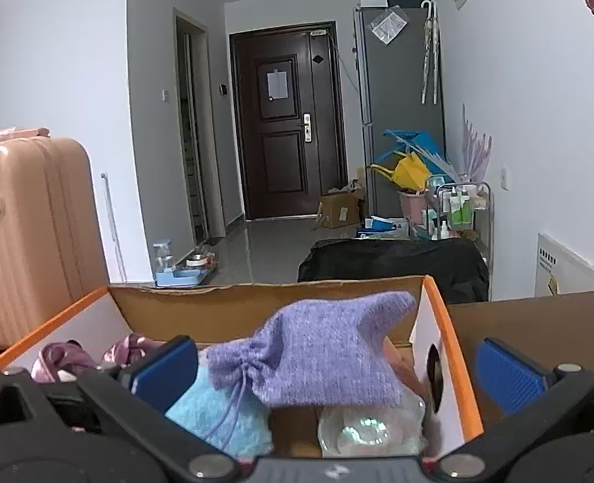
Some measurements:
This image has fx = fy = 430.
Is pixel (351,380) or is pixel (506,231) the farther one from the camera? Pixel (506,231)
How much distance separates the camera from pixel (14,219) (m)? 0.36 metres
What's the range from the camera to pixel (184,146) (m)? 3.46 metres
Next, the distance between pixel (82,302) and pixel (177,18). In m, please. 3.47 metres
distance from camera to pixel (82,302) (m)? 0.38 metres
Estimate the camera's range to pixel (177,18). In m, please. 3.16 metres
Camera-to-pixel (117,170) range (m)? 2.61 metres
